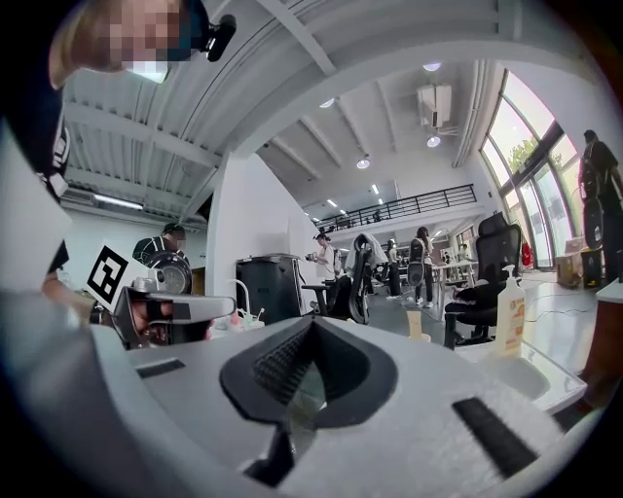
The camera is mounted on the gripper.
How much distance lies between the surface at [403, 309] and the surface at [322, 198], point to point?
21 ft
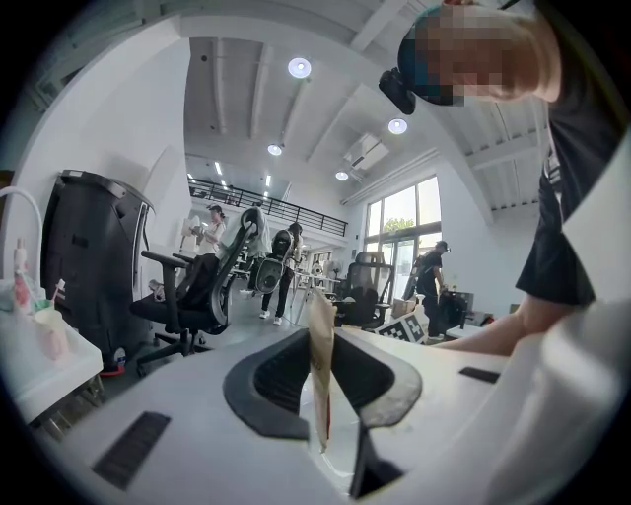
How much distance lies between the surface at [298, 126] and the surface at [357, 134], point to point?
7 ft
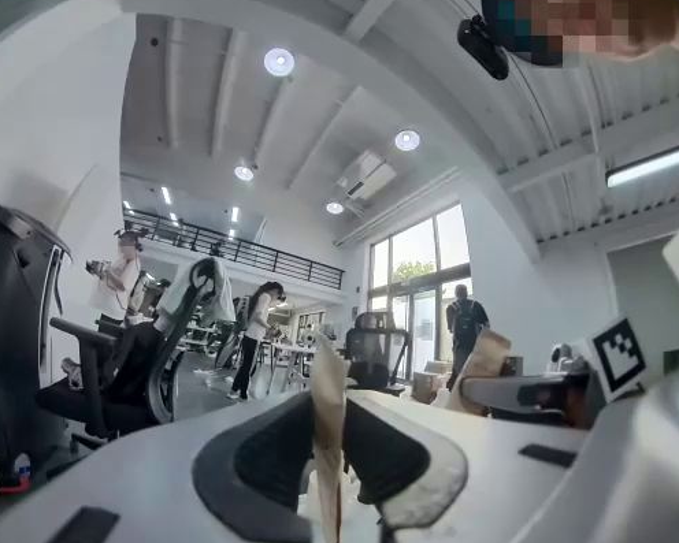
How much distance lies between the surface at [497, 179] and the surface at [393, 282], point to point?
13 ft
